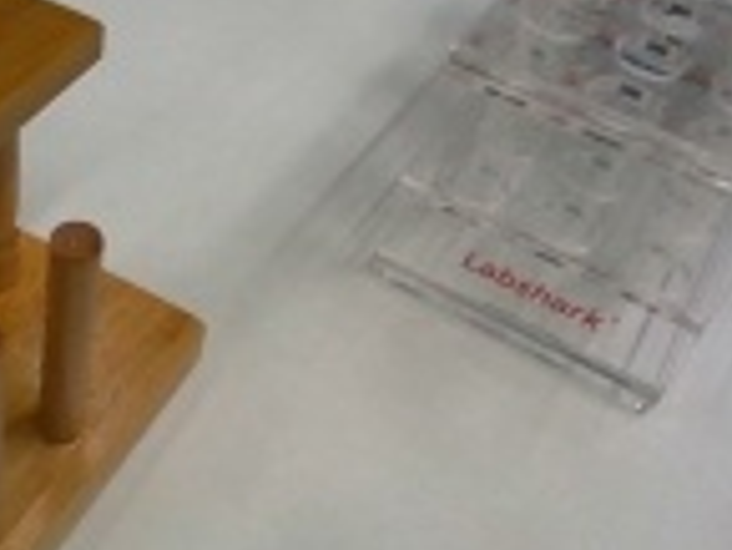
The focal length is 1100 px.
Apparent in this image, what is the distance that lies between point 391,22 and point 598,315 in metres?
0.158

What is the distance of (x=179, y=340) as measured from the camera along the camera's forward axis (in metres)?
0.252

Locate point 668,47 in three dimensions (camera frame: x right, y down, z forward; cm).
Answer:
(7.4, -5.7, 28.5)

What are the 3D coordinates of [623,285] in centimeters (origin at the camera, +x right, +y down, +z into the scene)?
(6.0, 0.2, 27.5)

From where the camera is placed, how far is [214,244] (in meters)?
0.297

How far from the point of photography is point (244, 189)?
0.316 m

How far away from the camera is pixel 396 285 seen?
0.303 metres

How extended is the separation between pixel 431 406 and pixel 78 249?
0.115 meters

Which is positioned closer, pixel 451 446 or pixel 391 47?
pixel 451 446

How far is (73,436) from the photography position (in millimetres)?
225

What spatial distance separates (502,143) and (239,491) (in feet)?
0.331

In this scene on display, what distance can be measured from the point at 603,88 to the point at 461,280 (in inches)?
2.46

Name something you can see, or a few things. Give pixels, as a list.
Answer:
- clear plastic rack (537,249)

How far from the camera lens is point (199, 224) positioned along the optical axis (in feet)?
0.992

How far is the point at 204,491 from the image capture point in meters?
0.244

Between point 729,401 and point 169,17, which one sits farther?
point 169,17

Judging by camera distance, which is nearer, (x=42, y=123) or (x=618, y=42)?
(x=618, y=42)

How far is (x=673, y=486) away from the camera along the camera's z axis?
0.904 ft
